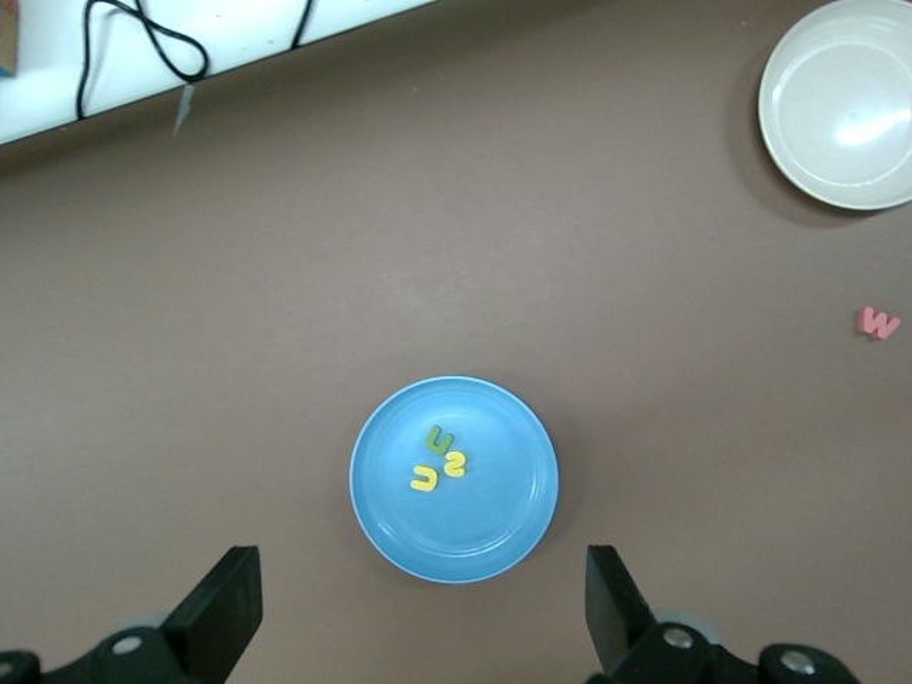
> In this image, how far are the gripper's fingertips from the blue plate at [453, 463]? Report lengths in centimeters.
37.5 cm
